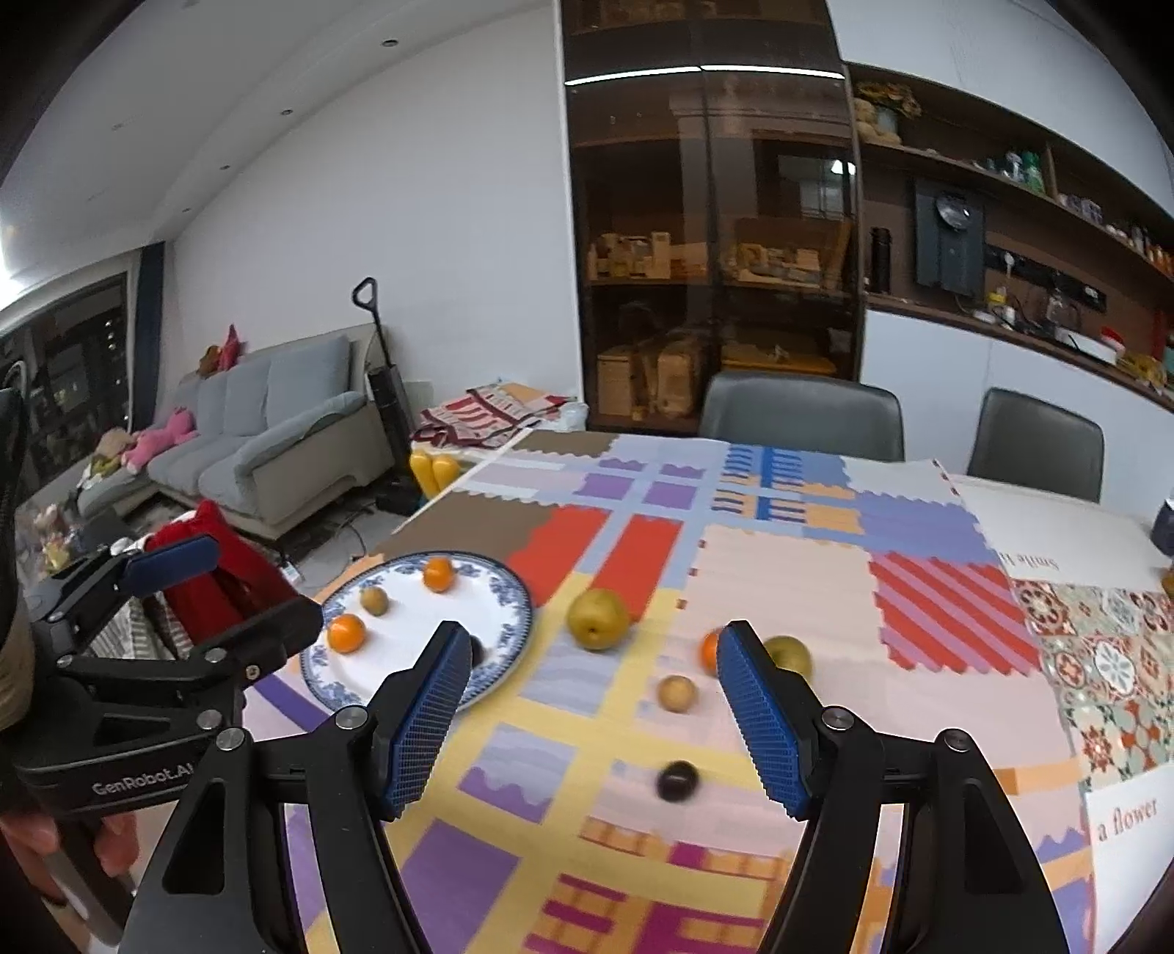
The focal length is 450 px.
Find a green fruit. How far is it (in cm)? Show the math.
Location: (596, 617)
Opposite edges: (581, 593), (615, 645)
Span in the image = √((615 − 581)² + (645 − 593)²) = 62 px
True span ≈ 4.9 cm
Distance from the camera = focal length × true span / span in the image = 450 × 4.9 / 62 = 35.6 cm
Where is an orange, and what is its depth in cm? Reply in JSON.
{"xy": [348, 630], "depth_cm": 33.9}
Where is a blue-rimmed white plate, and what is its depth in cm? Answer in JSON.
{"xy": [486, 597], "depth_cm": 40.8}
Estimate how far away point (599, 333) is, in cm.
140.3
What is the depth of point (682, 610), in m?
0.387
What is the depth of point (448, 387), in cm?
200.1
